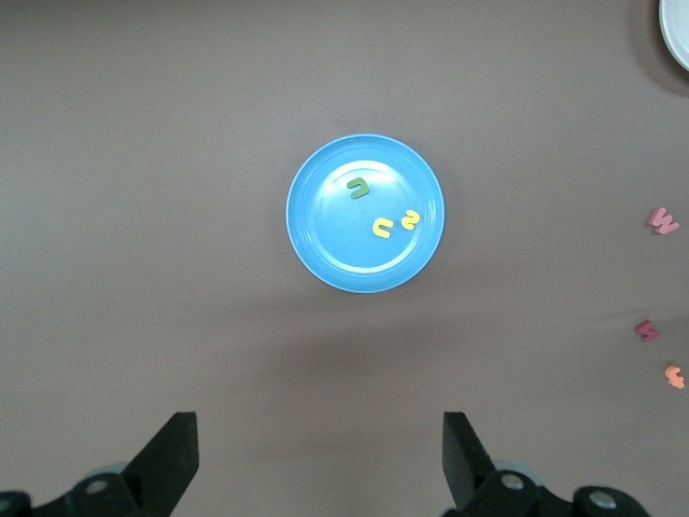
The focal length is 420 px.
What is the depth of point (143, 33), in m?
0.51
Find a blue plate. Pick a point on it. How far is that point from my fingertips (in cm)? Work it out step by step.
Where the fingertips would meet: at (321, 421), depth ~ 16.4 cm
Blue plate: at (364, 199), depth ~ 53.3 cm
Forward = object depth - fingertip depth = 53.3 - 16.4 = 36.9 cm
Right of the fingertips ~ 3.1 cm
Down from the fingertips ~ -14.3 cm
Straight-line distance = sqrt(forward**2 + right**2 + down**2) = sqrt(36.9**2 + 3.1**2 + (-14.3)**2) = 39.7 cm
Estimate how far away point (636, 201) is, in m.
0.54
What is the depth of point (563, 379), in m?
0.57
